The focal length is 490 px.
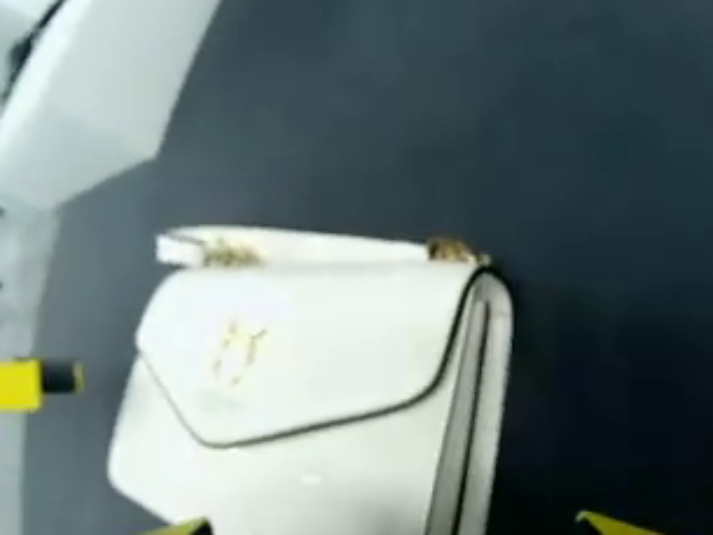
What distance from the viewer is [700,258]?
0.528 ft

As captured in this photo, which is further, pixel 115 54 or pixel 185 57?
pixel 185 57

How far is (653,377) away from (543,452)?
0.173ft

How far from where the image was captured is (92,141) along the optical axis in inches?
17.19

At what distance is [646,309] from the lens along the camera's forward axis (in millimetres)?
169

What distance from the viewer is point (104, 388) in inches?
15.65

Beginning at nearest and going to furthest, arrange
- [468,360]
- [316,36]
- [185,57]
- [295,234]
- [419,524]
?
1. [419,524]
2. [468,360]
3. [295,234]
4. [316,36]
5. [185,57]

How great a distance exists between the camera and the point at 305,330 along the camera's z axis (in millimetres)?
192

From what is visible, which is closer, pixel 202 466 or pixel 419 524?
pixel 419 524

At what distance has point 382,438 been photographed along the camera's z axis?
156mm

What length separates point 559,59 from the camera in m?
0.228

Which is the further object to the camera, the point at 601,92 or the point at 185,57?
the point at 185,57

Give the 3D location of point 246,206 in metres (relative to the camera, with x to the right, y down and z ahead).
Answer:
(-0.076, -0.043, 0.338)

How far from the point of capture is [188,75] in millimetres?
485

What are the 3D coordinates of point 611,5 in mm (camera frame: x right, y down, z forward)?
(134, -150, 219)

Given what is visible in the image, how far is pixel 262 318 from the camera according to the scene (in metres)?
0.209

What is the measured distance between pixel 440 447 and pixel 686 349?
0.334 ft

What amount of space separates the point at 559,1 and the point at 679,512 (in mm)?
265

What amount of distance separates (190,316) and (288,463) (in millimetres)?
103

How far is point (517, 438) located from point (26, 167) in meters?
0.599

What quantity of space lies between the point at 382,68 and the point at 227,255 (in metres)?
0.152

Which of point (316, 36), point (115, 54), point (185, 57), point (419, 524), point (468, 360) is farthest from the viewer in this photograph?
point (185, 57)

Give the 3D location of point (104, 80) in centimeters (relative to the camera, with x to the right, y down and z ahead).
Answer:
(-24.6, -19.0, 41.8)
